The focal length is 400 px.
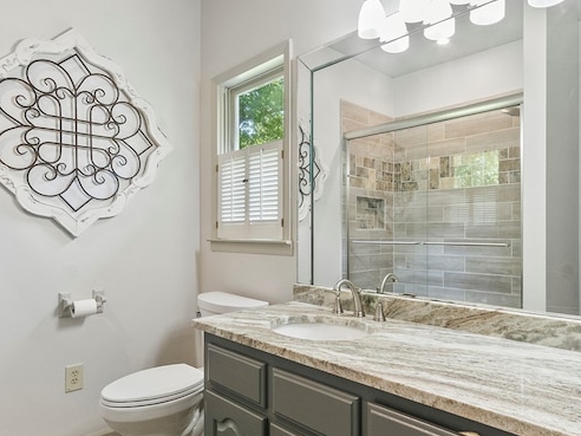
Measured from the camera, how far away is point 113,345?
222 centimetres

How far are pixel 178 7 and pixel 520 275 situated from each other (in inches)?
96.0

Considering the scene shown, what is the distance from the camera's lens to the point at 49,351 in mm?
2022

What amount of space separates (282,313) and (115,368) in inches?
48.1

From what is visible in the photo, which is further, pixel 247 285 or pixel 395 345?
pixel 247 285

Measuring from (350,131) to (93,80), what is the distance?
1.44 meters

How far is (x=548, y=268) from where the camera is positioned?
1148 mm

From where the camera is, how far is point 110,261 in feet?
7.24

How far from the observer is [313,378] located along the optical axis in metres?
1.08

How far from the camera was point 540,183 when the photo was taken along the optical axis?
3.79 feet

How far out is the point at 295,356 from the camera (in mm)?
1093

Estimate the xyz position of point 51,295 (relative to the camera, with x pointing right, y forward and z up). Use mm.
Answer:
(-1203, 2030, -392)

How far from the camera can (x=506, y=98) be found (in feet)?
4.03

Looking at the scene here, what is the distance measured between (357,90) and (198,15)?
1485mm

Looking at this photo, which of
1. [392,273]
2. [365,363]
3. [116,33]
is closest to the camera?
[365,363]

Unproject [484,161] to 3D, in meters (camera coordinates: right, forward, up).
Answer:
(0.63, 1.27, 0.18)

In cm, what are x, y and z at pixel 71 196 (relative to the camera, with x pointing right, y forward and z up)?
(-113, 208, 11)

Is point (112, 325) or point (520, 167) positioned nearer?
point (520, 167)

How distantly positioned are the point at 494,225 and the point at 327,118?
88 cm

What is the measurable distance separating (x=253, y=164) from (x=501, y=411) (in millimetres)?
1717

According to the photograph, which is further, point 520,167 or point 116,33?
point 116,33

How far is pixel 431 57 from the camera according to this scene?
142 centimetres

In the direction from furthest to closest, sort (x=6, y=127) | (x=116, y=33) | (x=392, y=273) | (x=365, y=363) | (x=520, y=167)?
(x=116, y=33) > (x=6, y=127) > (x=392, y=273) > (x=520, y=167) > (x=365, y=363)
